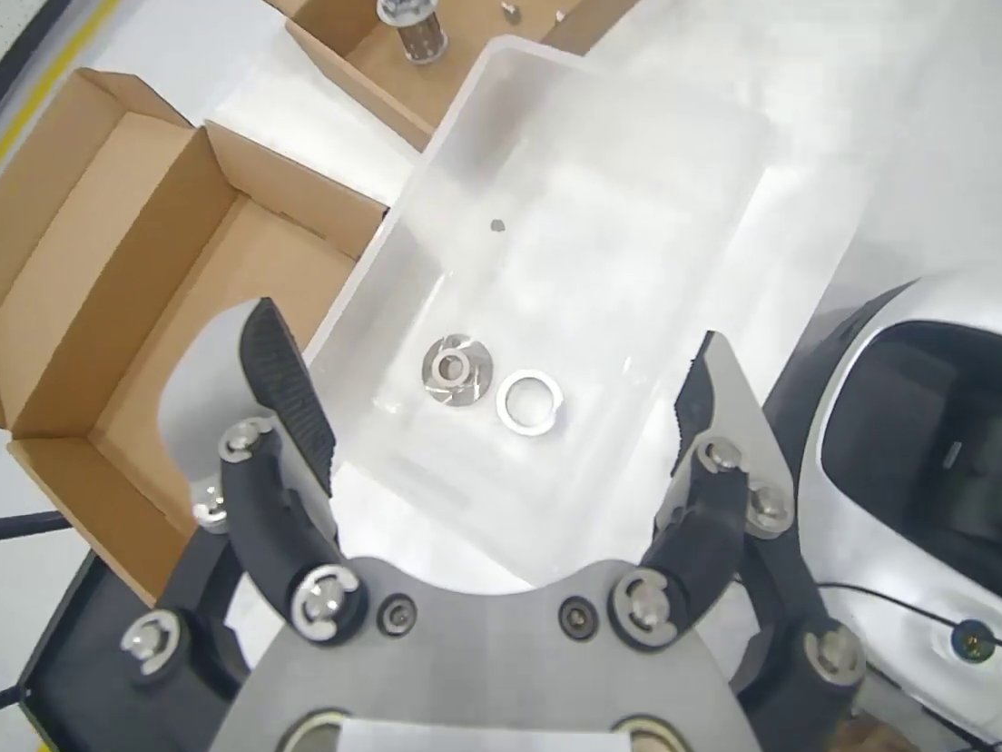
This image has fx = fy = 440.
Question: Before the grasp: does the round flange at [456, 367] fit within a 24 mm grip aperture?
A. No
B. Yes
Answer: A. No

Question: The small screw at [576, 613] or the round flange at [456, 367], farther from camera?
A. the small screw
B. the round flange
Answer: B. the round flange

